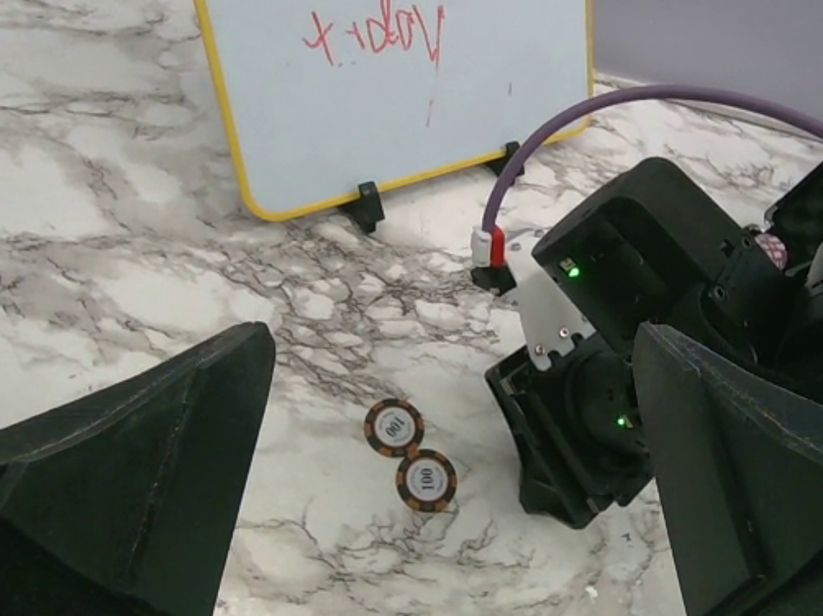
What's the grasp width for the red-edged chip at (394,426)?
approximately 1.5 inches
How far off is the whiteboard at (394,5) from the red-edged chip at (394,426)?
approximately 11.9 inches
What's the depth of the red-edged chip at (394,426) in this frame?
approximately 16.8 inches
